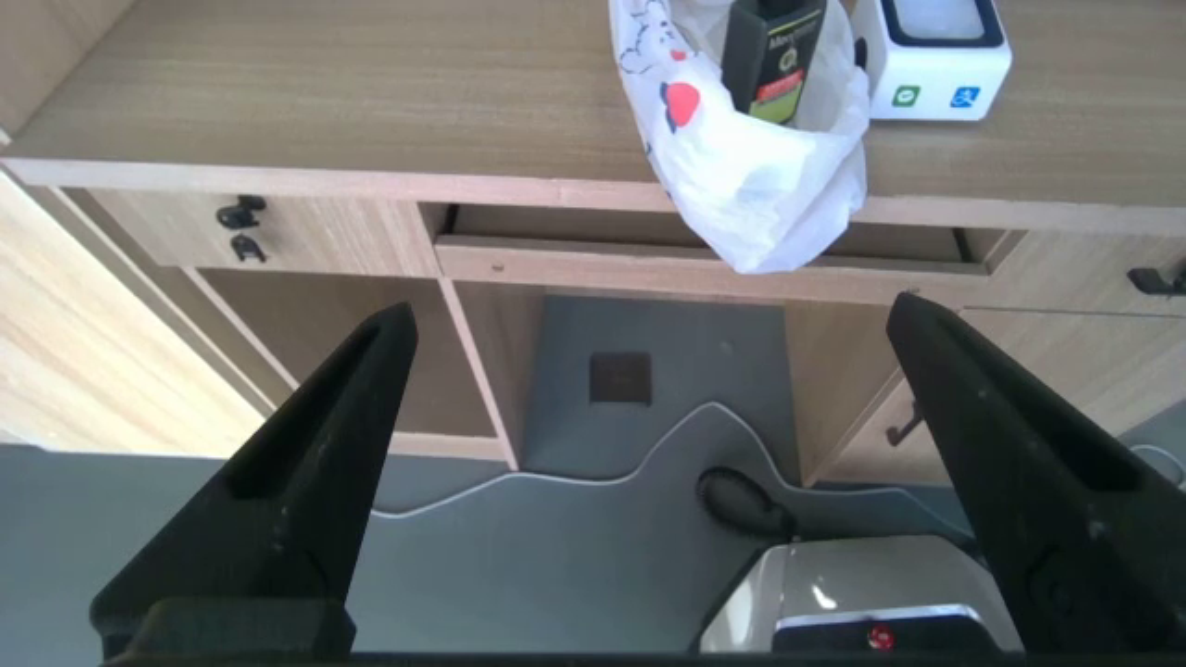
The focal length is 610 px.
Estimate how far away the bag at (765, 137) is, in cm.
39.1
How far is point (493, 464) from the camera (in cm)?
107.9
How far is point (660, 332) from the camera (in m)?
1.218
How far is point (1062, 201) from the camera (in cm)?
44.2
